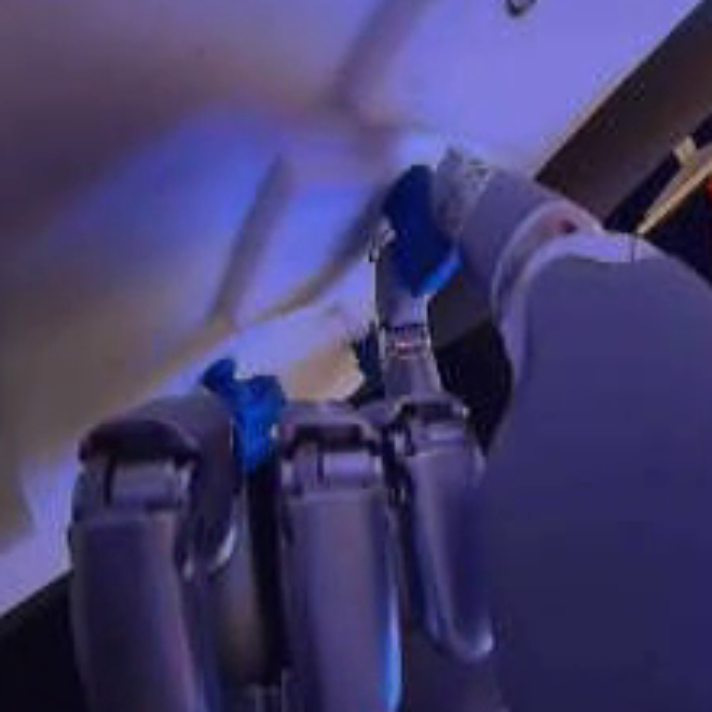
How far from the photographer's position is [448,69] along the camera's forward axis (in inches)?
3.88

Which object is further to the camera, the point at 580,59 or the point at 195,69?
the point at 580,59

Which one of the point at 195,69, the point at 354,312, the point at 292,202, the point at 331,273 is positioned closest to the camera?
the point at 195,69

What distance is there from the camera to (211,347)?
0.153 meters

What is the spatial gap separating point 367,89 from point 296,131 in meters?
0.018

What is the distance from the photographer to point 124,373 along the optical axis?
126mm

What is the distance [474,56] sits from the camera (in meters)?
0.099

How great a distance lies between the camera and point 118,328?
0.362 feet

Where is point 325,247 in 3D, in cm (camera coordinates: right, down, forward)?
(-1.0, -2.6, 13.4)

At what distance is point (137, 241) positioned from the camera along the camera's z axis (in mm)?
94

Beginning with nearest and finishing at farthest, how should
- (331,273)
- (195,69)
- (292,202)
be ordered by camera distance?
1. (195,69)
2. (292,202)
3. (331,273)

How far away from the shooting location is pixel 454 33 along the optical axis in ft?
0.291

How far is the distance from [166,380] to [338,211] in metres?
0.075

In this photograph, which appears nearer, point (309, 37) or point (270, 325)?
point (309, 37)

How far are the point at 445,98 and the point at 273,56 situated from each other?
0.051m

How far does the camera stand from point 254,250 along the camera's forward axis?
11.6cm

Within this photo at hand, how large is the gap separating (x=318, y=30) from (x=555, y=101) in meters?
0.111

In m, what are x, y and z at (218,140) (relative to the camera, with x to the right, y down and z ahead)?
(-0.030, -0.035, 0.088)

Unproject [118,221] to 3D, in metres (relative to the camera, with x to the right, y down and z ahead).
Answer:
(-0.051, -0.022, 0.087)

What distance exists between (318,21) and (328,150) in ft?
0.097

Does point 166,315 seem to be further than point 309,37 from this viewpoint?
Yes

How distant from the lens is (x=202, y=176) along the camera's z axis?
93mm

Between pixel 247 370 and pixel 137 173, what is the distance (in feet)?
0.372
